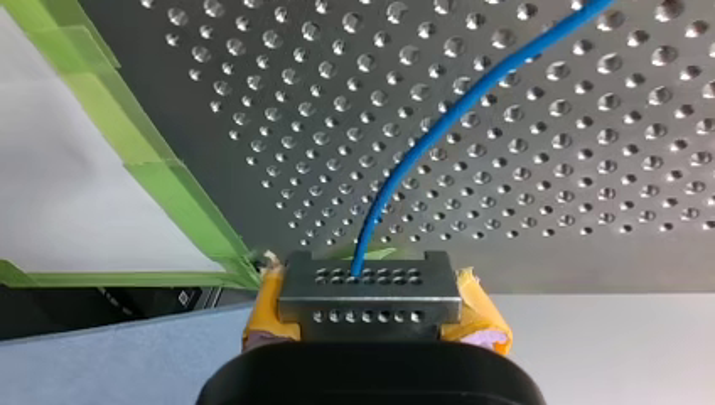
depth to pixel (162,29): 242 millimetres.
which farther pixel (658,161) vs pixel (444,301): Pixel (658,161).
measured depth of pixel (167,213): 362 millimetres.
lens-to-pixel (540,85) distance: 226 millimetres.
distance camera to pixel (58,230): 419 millimetres.
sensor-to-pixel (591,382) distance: 452 millimetres.
